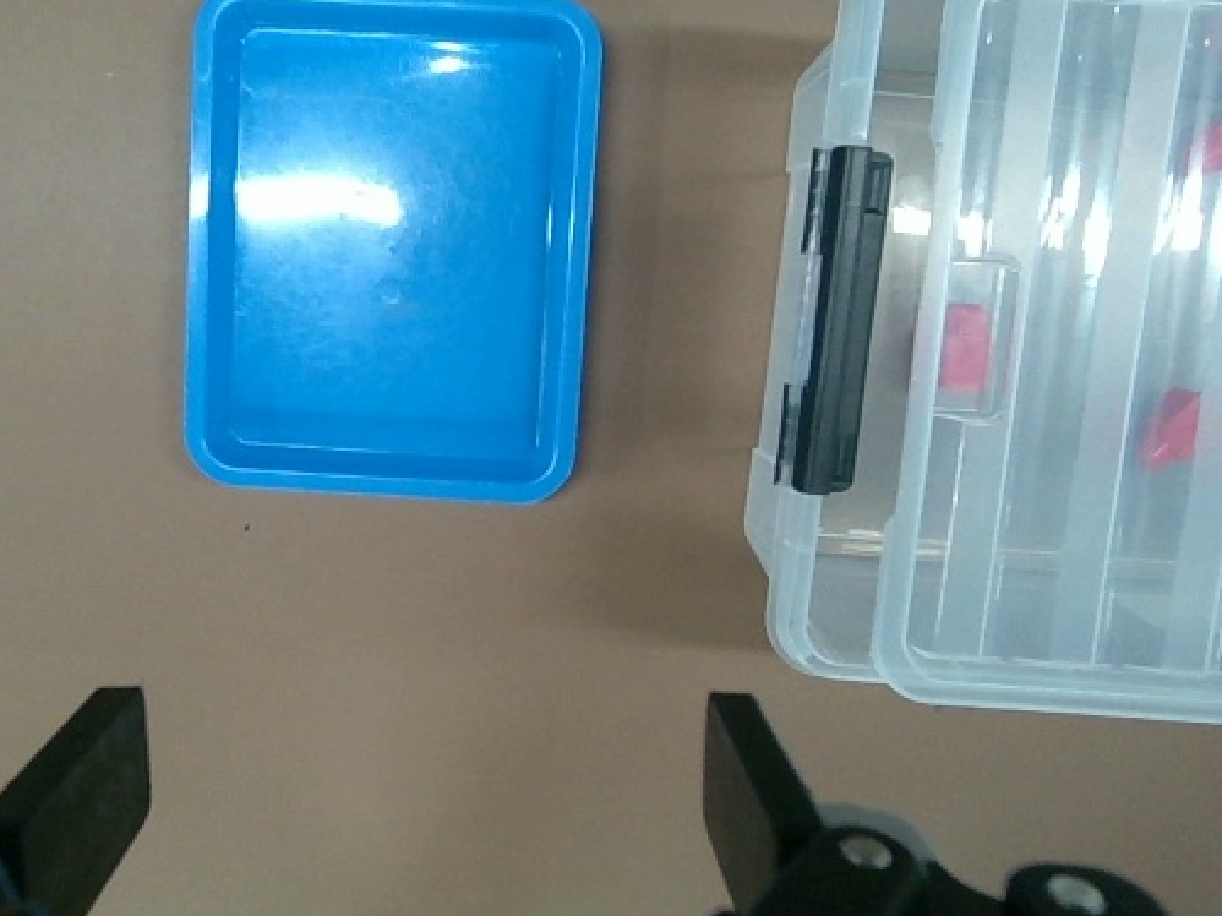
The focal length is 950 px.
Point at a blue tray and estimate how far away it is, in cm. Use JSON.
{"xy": [393, 140], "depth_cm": 64.1}
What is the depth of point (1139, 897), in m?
0.096
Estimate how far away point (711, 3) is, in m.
0.630
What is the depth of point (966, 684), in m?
0.498
